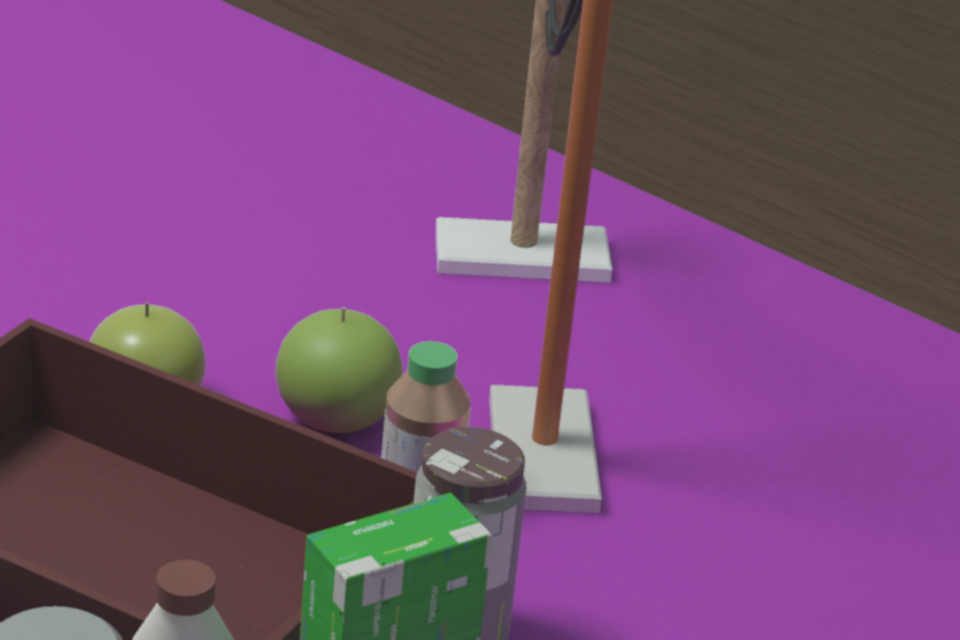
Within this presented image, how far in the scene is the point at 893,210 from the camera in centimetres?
385.4

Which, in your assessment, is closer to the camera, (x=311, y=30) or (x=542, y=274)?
(x=542, y=274)

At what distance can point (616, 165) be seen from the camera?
3898 millimetres

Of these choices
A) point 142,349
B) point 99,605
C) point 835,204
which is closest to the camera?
point 99,605

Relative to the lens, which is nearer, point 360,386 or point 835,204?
point 360,386

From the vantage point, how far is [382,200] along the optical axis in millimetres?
1983

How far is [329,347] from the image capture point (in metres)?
1.67

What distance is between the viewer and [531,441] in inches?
66.75

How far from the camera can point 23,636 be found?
133.4 centimetres

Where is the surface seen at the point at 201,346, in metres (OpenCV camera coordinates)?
(-0.182, 0.017, 1.690)

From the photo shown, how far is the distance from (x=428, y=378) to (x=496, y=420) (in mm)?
132

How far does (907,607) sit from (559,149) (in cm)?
236.9

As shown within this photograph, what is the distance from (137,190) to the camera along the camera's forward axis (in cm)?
196.3

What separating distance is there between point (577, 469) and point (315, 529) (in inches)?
7.19

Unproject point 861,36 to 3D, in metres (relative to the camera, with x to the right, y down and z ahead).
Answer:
(0.646, -0.480, 4.370)

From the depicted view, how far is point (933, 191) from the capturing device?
154.19 inches

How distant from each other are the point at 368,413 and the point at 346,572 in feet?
1.34

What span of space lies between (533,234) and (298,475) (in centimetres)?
38.4

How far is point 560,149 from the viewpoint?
3927 millimetres

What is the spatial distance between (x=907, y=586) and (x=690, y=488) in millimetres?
159

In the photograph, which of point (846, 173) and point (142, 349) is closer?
point (142, 349)

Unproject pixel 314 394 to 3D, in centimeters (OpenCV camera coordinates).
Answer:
(-10.7, 4.8, 166.7)

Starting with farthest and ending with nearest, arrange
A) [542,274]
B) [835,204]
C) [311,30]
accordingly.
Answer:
[311,30] → [835,204] → [542,274]
